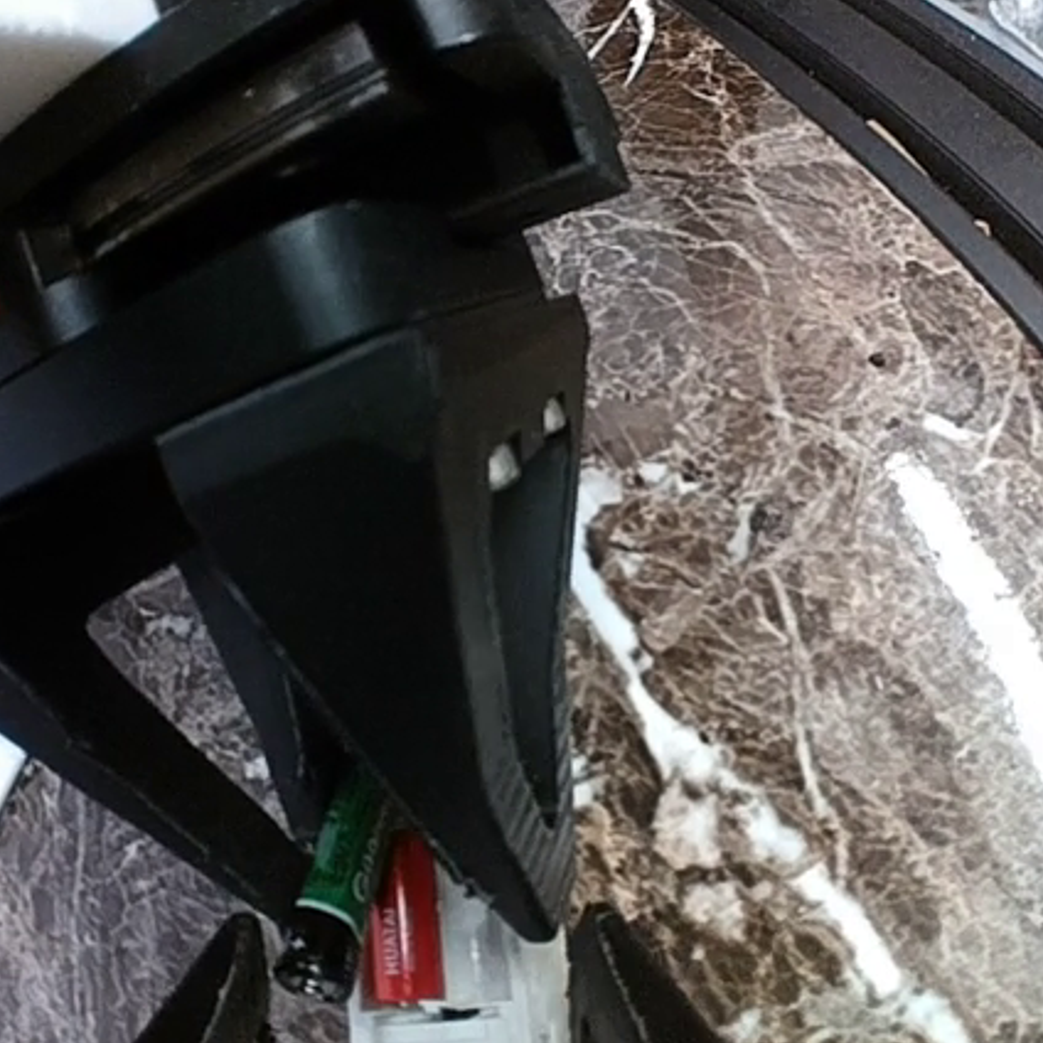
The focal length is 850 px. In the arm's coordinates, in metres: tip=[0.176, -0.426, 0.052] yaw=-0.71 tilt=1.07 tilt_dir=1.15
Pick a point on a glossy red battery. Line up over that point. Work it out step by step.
Glossy red battery: at (404, 926)
Where the gripper would land: (423, 947)
Gap right in the image: about -0.010 m
Gap up in the image: about 0.004 m
Image right, in the arm's axes = (cos(yaw), sin(yaw)) = (cos(-0.71), sin(-0.71)) = (0.758, -0.652)
Image up, in the arm's axes = (-sin(yaw), cos(yaw)) = (0.652, 0.758)
Move = gap right * image right + gap up * image up = -0.010 * (0.758, -0.652) + 0.004 * (0.652, 0.758) = (-0.005, 0.010) m
Target = tip + move = (0.176, -0.426) + (-0.005, 0.010) = (0.171, -0.416) m
Length of the move = sqrt((-0.005)^2 + 0.010^2) = 0.011 m
Lined up before moving (within 0.02 m)? 0.011 < 0.02, so yes
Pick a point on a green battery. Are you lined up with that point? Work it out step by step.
Green battery: at (345, 874)
Where the gripper would land: (423, 947)
Gap right in the image: about -0.010 m
Gap up in the image: about 0.010 m
Image right, in the arm's axes = (cos(yaw), sin(yaw)) = (cos(-0.71), sin(-0.71)) = (0.758, -0.652)
Image up, in the arm's axes = (-sin(yaw), cos(yaw)) = (0.652, 0.758)
Move = gap right * image right + gap up * image up = -0.010 * (0.758, -0.652) + 0.010 * (0.652, 0.758) = (-0.001, 0.014) m
Target = tip + move = (0.176, -0.426) + (-0.001, 0.014) = (0.175, -0.412) m
Length of the move = sqrt((-0.001)^2 + 0.014^2) = 0.014 m
Lined up (within 0.02 m)? 0.014 < 0.02, so yes
